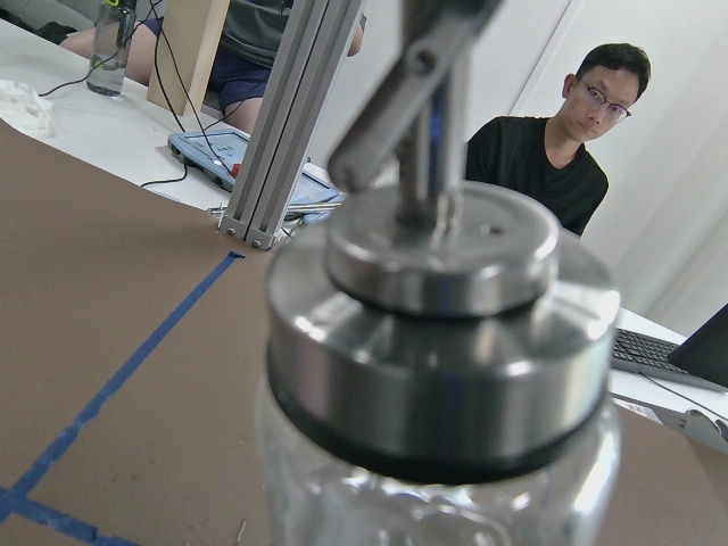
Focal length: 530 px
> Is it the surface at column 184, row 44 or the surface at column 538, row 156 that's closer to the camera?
The surface at column 184, row 44.
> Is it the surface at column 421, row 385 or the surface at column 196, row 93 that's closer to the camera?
The surface at column 421, row 385.
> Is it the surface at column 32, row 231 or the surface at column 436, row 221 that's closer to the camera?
The surface at column 436, row 221.
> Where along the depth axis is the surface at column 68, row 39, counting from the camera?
Approx. 1337 millimeters.
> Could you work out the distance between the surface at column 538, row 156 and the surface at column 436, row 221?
Approx. 1405 millimeters.
